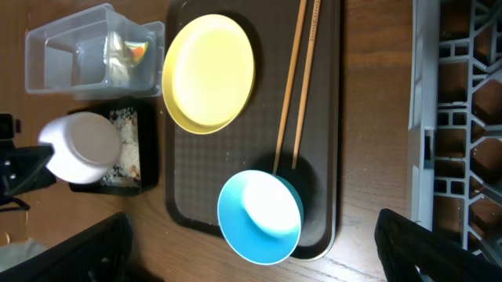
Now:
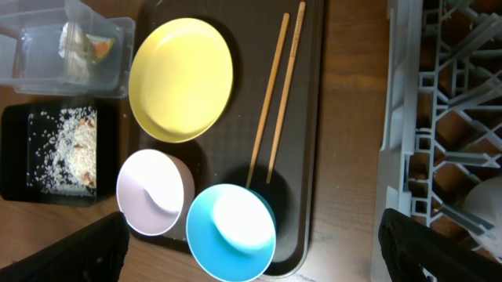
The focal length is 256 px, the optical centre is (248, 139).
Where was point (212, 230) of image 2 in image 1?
[243, 216]
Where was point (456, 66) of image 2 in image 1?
[496, 29]
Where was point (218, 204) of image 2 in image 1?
[247, 191]
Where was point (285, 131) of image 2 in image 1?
[309, 116]
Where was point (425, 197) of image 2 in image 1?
[462, 176]
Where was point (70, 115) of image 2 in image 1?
[117, 116]
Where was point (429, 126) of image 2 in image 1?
[464, 99]
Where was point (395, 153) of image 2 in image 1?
[417, 130]
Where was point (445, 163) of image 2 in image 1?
[486, 138]
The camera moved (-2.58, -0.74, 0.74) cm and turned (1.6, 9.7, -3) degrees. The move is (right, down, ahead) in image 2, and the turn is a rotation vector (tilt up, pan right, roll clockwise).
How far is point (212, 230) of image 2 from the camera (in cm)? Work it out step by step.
Match in image 1: (243, 216)
Lens distortion: small
With the camera's turn undone = (243, 216) rotated by (-1.6, -9.7, 3) degrees = (194, 224)
Disparity in x = 194 - 212 = -18 px
Pixels from centre = 194 - 248 = -54 px
Depth = (focal length · move right - pixels from centre · move ahead) / disparity = (256 · (-2.58) - (-54) · 0.74) / (-18) = (-660.48 - (-39.96)) / (-18) = -620.52 / (-18) = 34.5 cm
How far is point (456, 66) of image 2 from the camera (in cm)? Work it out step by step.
Match in image 1: (496, 29)
Lens distortion: small
With the camera's turn undone = (496, 29) rotated by (-1.6, -9.7, 3) degrees = (426, 61)
Disparity in x = 426 - 456 = -30 px
Pixels from centre = 426 - 248 = 178 px
Depth = (focal length · move right - pixels from centre · move ahead) / disparity = (256 · (-2.58) - 178 · 0.74) / (-30) = (-660.48 - 131.72) / (-30) = -792.2 / (-30) = 26.4 cm
